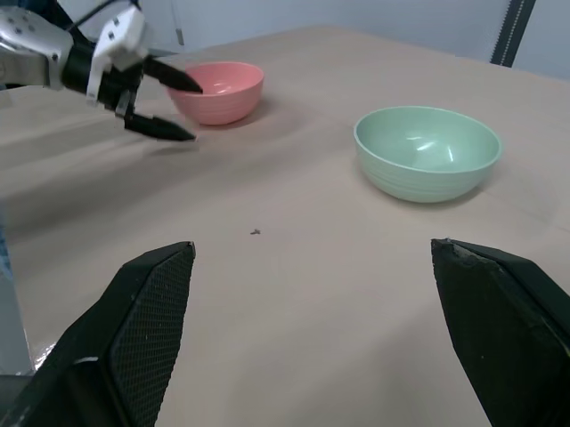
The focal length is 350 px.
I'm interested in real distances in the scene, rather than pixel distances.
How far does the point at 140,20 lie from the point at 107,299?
0.343 m

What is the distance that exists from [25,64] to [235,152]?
21.7 centimetres

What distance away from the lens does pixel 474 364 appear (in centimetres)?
7.7

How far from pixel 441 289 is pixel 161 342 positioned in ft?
0.237

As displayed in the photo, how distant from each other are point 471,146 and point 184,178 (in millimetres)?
296

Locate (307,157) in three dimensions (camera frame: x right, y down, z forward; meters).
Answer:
(0.031, -0.064, 0.398)

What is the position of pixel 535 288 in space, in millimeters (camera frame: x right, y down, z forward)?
(48, 14, 65)

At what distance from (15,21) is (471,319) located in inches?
16.89

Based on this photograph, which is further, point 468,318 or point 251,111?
point 251,111

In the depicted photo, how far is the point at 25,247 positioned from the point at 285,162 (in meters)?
0.258

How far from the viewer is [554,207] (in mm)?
317

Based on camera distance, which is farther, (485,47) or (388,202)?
(485,47)

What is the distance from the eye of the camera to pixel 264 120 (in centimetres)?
47.1

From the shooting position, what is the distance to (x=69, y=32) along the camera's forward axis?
362 mm

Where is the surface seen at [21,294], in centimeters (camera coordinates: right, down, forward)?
(-19.4, 6.1, 26.1)

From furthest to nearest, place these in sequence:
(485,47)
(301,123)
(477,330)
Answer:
(485,47), (301,123), (477,330)

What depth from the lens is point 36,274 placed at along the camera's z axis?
277mm

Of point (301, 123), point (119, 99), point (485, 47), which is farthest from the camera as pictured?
point (485, 47)

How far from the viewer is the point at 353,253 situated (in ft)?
0.923

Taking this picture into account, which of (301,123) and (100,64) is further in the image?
(301,123)

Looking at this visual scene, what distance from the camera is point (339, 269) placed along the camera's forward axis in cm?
26.9

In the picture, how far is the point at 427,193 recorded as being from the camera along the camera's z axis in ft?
0.981

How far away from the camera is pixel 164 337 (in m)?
0.076
